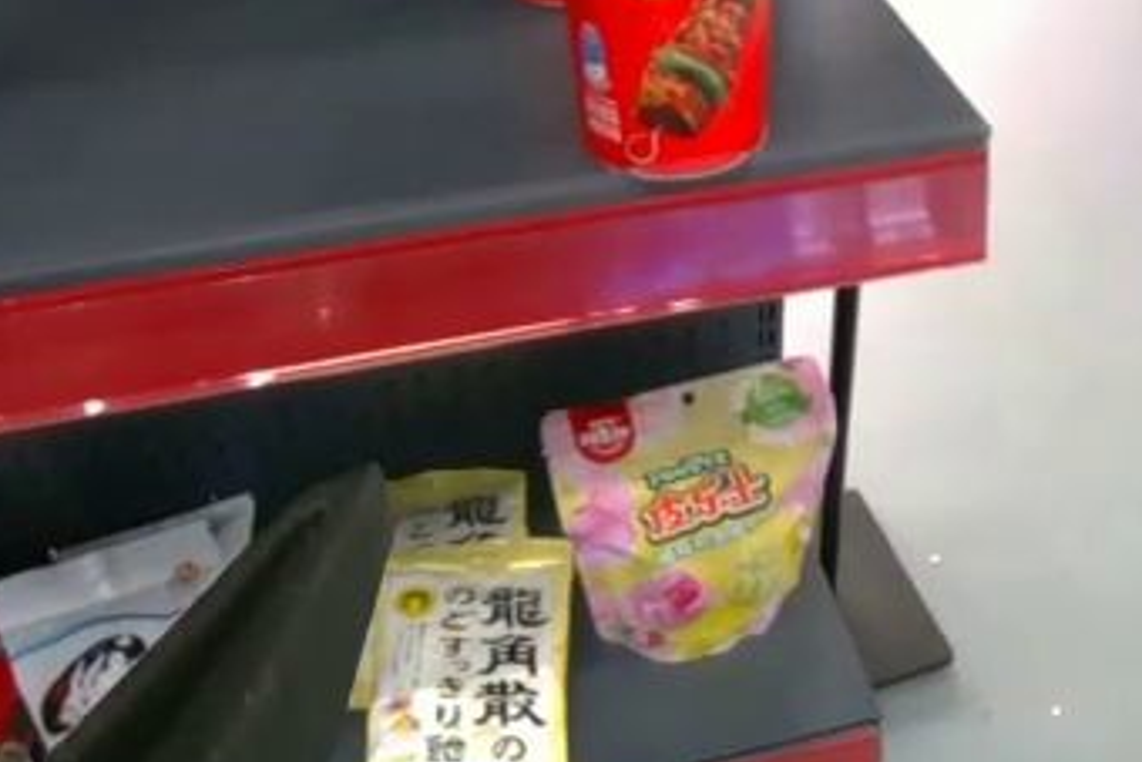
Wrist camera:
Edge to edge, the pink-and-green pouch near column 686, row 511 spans 15.7 centimeters.
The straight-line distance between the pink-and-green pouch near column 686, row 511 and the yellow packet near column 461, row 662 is 18.7 centimeters.
